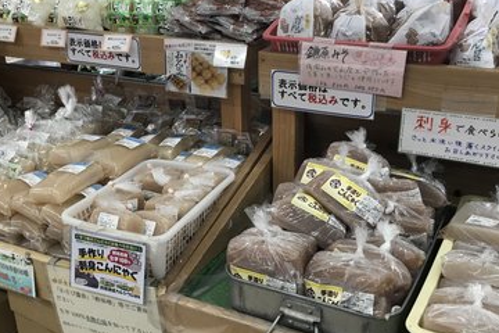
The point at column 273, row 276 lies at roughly 164 cm from the camera.
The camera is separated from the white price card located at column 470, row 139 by 171 cm.
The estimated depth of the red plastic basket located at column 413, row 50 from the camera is 170 cm.
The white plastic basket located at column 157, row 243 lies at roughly 175 cm from the camera.
